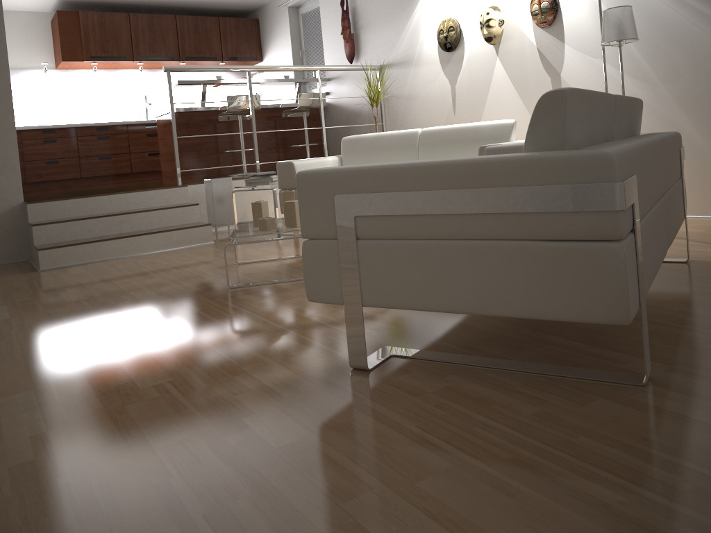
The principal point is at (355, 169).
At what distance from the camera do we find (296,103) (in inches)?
291

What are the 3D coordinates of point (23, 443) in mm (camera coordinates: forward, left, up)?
(1449, 790, -653)

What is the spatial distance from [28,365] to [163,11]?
733 cm

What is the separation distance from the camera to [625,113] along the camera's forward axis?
2340mm

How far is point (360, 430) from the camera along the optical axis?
4.46 ft

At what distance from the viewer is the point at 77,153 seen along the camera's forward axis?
7629 mm

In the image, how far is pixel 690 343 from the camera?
1.70 metres

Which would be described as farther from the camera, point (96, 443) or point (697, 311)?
point (697, 311)

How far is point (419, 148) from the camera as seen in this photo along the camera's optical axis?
4.62 metres

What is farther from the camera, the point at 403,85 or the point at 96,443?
the point at 403,85

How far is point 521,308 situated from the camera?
146 centimetres

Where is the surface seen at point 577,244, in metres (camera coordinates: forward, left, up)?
(1.38, -0.50, -0.17)

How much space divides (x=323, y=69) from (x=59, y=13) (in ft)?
12.3

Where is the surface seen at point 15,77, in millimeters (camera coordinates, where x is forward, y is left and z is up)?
(7836, 4380, 1185)

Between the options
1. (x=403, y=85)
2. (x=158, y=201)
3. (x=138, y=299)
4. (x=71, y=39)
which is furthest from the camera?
(x=71, y=39)

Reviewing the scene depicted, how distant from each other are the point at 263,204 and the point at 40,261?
6.02ft

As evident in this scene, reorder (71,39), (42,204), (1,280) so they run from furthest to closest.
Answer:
1. (71,39)
2. (42,204)
3. (1,280)

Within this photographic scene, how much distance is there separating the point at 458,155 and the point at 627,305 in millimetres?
3126

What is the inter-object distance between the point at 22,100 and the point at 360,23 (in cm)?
455

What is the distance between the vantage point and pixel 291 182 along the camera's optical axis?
14.7 ft

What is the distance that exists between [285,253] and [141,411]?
2.31 meters

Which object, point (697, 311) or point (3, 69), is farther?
point (3, 69)

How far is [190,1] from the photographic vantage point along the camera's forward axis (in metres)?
8.20
